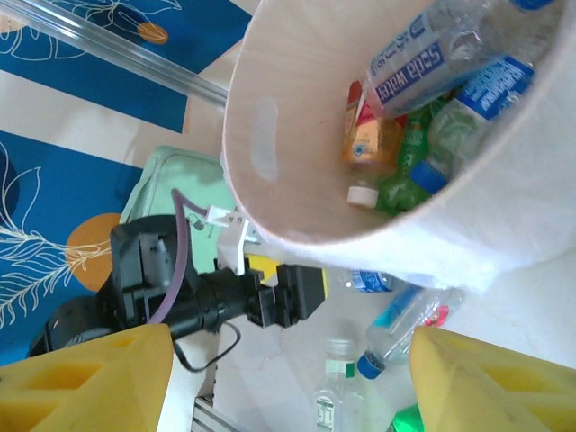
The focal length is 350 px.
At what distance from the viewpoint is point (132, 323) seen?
12.38 inches

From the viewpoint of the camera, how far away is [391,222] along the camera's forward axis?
0.165 metres

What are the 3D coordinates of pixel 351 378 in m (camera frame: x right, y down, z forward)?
(0.088, 0.220, 0.476)

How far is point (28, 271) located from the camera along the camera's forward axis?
617mm

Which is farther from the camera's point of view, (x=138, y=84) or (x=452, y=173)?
(x=138, y=84)

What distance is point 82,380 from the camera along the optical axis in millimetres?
74

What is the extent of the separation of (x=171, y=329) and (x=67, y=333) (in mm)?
85

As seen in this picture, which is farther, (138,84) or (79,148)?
(138,84)

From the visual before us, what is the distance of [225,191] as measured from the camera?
0.710 metres

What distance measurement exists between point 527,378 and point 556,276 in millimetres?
361

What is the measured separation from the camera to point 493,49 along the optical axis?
0.778ft

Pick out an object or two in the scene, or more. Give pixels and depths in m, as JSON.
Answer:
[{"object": "bin", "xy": [261, 153], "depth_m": 0.325}]

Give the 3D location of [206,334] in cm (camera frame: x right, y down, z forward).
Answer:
(-18.9, 28.0, 83.4)

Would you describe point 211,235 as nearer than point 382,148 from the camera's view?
No

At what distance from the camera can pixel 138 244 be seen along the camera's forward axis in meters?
0.305

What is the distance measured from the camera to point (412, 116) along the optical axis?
0.337 metres

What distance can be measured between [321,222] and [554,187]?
0.585ft

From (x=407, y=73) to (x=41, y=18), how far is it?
0.706 meters
